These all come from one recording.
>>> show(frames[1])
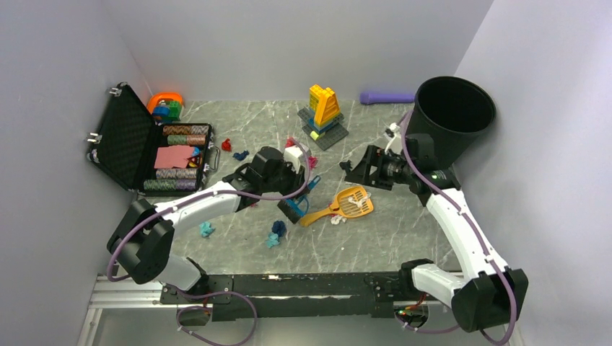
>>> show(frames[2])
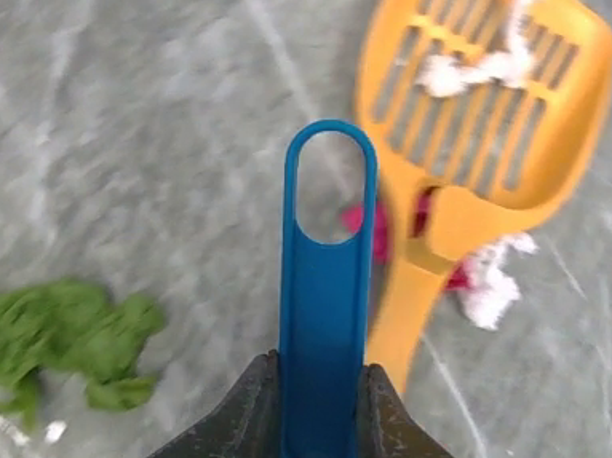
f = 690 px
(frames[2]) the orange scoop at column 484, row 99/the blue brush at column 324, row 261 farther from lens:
orange scoop
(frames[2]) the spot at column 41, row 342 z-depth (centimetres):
23.4
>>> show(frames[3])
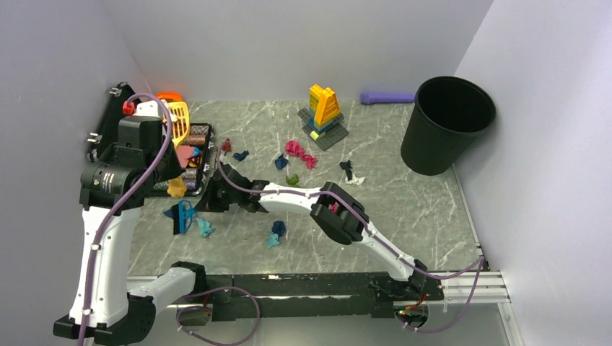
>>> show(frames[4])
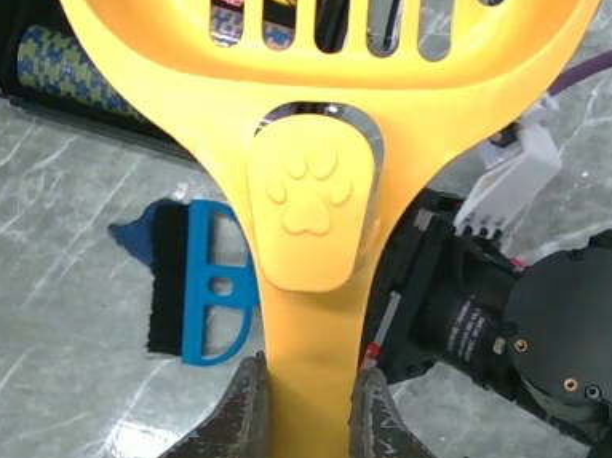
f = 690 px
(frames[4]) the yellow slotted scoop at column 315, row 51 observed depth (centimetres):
14.4
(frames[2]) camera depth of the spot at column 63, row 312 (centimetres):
24.0
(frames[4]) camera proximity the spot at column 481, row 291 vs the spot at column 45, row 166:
spot at column 481, row 291
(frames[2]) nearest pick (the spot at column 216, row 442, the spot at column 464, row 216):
spot at column 216, row 442
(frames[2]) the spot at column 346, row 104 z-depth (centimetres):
29.2
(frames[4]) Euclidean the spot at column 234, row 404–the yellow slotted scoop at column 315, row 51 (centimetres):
7.3
